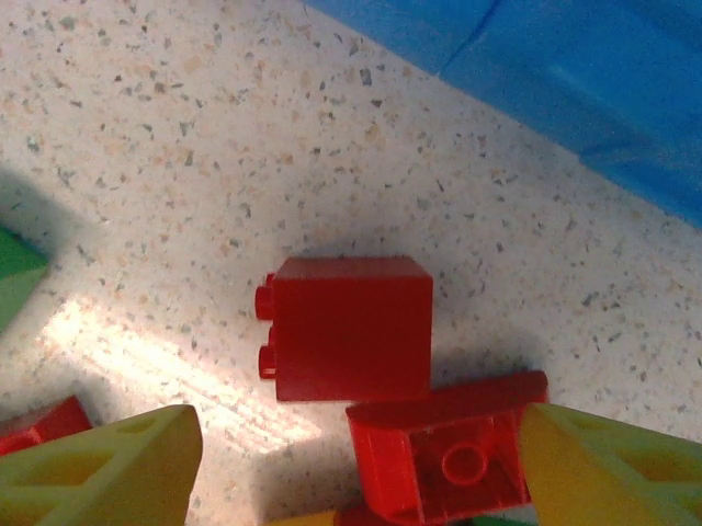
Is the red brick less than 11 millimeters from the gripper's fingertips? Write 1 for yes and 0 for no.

0

